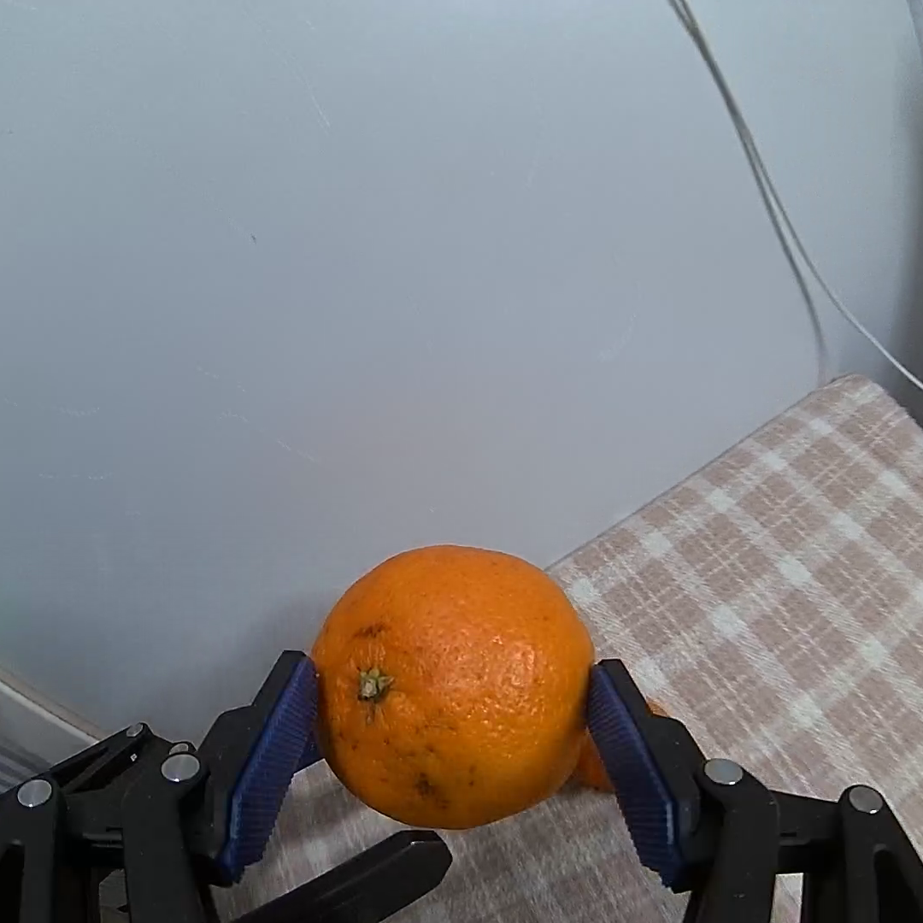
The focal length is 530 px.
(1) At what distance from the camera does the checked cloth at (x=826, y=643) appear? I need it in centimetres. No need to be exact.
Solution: Roughly 15 centimetres.
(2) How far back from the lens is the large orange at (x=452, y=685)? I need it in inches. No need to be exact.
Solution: About 4 inches from the camera.
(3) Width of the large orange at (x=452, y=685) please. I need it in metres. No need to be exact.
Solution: Looks like 0.06 metres.
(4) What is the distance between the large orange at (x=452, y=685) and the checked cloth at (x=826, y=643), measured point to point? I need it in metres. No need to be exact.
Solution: I'd say 0.15 metres.
